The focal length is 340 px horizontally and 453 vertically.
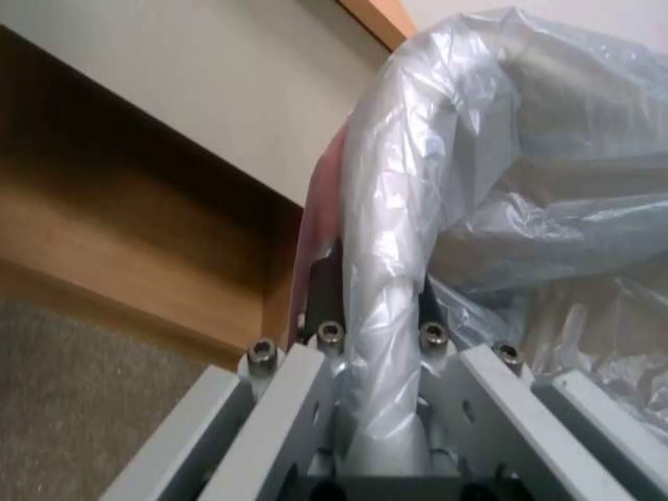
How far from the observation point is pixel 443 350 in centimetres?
10.0

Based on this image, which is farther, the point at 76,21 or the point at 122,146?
the point at 122,146

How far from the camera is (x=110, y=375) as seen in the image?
0.425 meters

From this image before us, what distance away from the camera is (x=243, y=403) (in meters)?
0.087

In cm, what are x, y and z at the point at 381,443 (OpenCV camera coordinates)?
(1.3, 3.8, 8.8)

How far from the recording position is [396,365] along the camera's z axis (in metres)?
0.094

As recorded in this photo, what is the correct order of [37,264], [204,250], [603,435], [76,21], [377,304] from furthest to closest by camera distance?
1. [204,250]
2. [37,264]
3. [76,21]
4. [377,304]
5. [603,435]

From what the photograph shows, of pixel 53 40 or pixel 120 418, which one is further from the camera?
pixel 120 418

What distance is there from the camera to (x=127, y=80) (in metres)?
0.266

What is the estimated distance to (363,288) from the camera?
0.334ft

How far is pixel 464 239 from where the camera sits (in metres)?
0.173

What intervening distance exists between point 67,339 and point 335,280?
0.453 meters

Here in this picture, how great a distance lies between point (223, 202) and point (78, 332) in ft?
0.900

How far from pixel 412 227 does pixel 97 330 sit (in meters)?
0.483

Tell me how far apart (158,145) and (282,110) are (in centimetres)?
41.2

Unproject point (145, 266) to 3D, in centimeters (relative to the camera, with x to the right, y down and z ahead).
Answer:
(-25.8, 1.9, 46.4)

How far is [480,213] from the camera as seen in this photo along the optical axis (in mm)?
167

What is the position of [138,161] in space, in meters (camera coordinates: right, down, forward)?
(-0.324, -0.108, 0.561)

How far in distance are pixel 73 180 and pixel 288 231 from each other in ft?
1.003

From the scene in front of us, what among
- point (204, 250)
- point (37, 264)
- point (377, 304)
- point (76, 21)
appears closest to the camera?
point (377, 304)

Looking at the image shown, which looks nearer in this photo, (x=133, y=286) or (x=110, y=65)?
(x=110, y=65)

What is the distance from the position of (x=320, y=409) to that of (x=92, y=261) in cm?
45.2

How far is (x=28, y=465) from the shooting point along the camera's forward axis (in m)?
0.345
